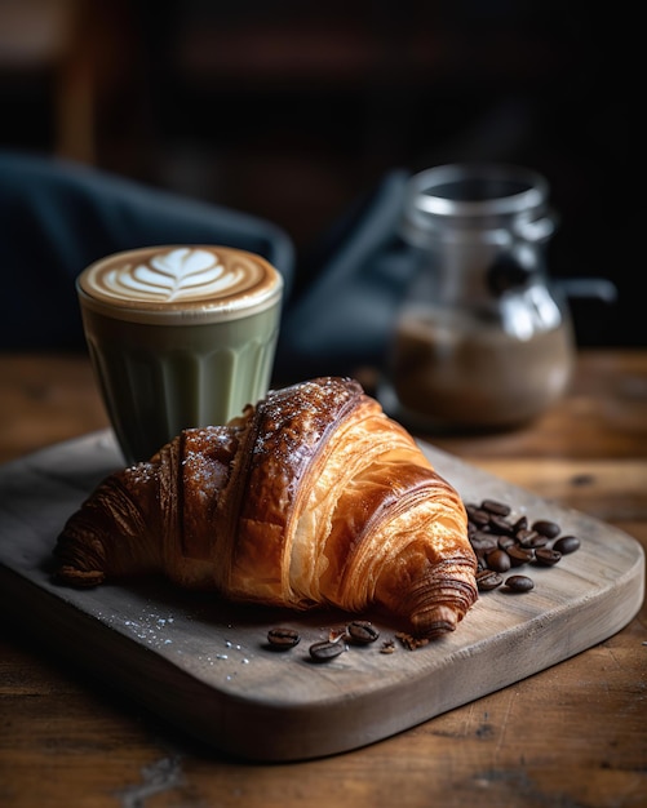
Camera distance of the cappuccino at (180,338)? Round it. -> 75 centimeters
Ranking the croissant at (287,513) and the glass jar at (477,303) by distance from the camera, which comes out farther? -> the glass jar
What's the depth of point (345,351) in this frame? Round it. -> 102 centimeters
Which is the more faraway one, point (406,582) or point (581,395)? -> point (581,395)
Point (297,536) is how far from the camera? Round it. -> 68 centimeters
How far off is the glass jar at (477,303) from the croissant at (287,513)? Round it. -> 26 centimeters
